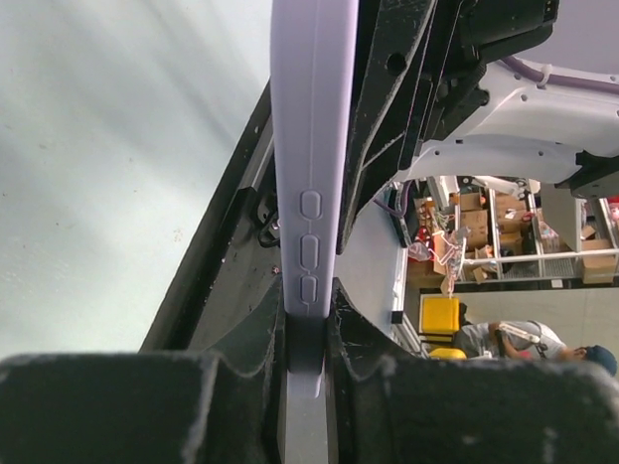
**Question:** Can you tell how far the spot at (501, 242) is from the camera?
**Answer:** 4.978 metres

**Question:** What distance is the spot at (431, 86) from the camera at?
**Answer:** 0.201 metres

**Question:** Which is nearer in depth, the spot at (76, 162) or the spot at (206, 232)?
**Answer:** the spot at (76, 162)

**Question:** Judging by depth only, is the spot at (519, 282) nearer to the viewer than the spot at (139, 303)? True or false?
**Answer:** false

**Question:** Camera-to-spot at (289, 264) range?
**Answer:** 0.096 metres

